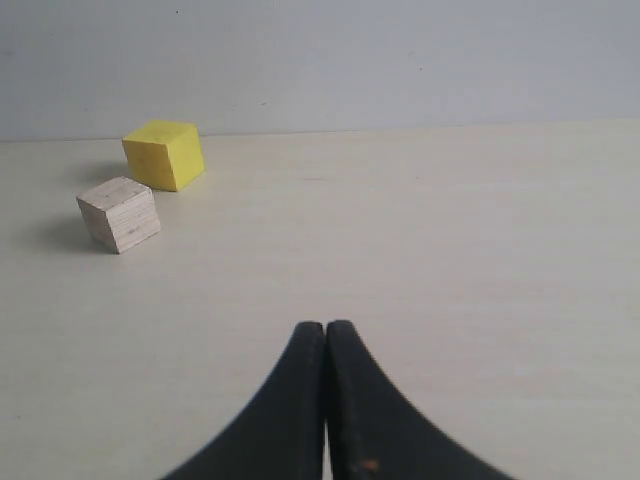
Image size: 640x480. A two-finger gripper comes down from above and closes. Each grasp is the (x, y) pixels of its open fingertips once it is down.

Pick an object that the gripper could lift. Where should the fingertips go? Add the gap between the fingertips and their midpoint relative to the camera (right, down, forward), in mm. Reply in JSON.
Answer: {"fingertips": [[78, 231], [164, 207]], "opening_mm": 81, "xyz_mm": [-193, -1, 489]}

